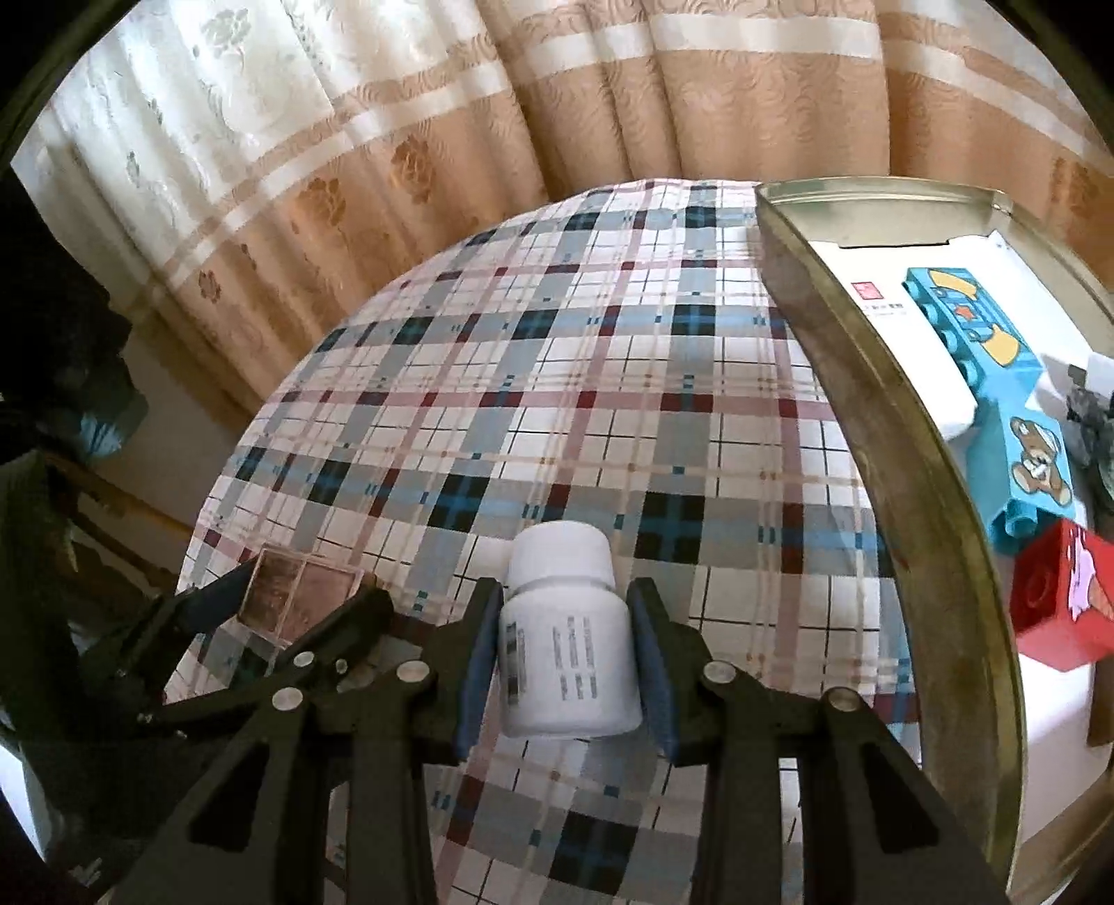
Q: Of two statements, 'the brass-coloured tin tray at (x=849, y=359) is left of the centre' and 'the brass-coloured tin tray at (x=849, y=359) is right of the centre', which is false, the second or the first?
A: the first
Q: To drag the brass-coloured tin tray at (x=849, y=359) away from the centre of the photo, which way should it be pulled, right or left?
A: right
